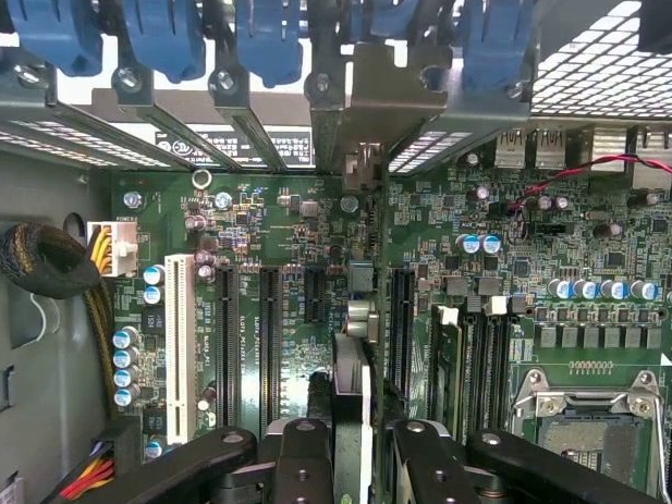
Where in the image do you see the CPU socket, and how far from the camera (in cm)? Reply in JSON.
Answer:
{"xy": [588, 430], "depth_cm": 20.9}

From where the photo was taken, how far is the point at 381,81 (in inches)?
3.53

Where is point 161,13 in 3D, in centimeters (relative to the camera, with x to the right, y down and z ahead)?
(-3.0, -4.1, 7.4)

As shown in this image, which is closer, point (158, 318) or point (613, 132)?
point (613, 132)

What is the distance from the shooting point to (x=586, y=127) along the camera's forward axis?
173 millimetres

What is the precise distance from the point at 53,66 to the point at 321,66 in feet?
0.182

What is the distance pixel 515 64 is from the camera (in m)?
0.080

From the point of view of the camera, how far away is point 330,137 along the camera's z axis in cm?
12.3

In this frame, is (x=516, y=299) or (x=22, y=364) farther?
(x=516, y=299)

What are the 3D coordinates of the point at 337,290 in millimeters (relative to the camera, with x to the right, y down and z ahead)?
(1, 18, 203)

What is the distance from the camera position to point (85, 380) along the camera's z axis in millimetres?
188

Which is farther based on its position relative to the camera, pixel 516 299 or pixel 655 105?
pixel 516 299

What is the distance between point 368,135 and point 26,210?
125 mm

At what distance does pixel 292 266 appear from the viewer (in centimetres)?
20.1

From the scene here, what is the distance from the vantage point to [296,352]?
203 mm

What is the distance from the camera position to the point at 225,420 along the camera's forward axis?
0.663 ft

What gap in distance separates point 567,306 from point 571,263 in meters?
0.021

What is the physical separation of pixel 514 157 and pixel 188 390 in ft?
0.582

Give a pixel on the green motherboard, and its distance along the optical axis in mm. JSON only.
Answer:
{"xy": [528, 287], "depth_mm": 206}

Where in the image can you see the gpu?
(354, 370)
